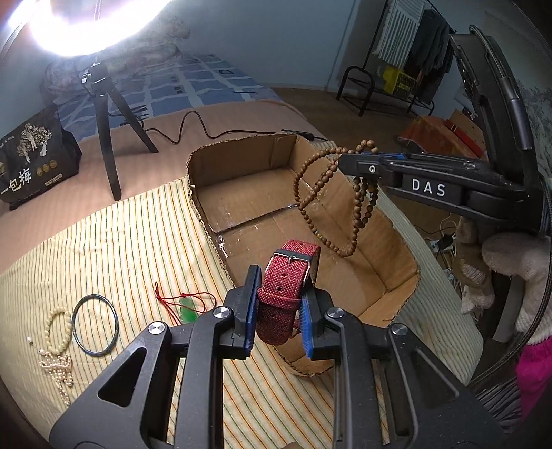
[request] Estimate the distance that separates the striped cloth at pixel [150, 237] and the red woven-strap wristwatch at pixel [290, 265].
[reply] 8 in
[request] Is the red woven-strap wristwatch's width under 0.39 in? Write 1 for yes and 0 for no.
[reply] 0
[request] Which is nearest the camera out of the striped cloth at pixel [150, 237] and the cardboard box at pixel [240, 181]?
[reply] the striped cloth
